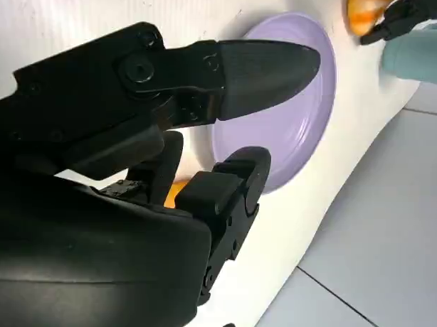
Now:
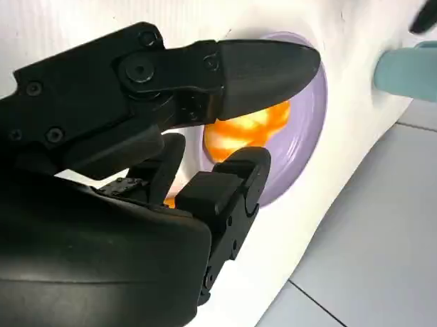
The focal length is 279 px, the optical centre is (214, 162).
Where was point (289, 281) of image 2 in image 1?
[297, 267]
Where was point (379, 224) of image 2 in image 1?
[387, 210]
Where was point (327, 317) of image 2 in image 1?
[335, 302]
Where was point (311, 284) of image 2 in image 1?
[318, 271]
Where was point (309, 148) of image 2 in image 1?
[318, 133]
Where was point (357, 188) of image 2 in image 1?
[364, 174]
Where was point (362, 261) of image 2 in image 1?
[370, 247]
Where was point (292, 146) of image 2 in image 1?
[301, 131]
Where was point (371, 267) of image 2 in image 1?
[379, 253]
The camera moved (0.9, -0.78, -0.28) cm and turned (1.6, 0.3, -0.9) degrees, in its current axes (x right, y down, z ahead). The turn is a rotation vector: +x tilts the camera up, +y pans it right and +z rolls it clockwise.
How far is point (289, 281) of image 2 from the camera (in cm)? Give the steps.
Same point in image 1: (297, 267)
Lens distortion: small
Without the rotation = (297, 267) rotated by (-1.6, -0.3, 0.9) degrees = (295, 277)
Shift in x = 295 − 289 = 6 px, too small to triangulate
Depth by eye ≈ 56.6 cm
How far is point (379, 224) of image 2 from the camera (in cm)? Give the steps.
Same point in image 1: (387, 210)
Lens distortion: small
Without the rotation = (387, 210) rotated by (-1.6, -0.3, 0.9) degrees = (385, 221)
Shift in x = 385 − 379 = 6 px, too small to triangulate
Depth by eye ≈ 53.0 cm
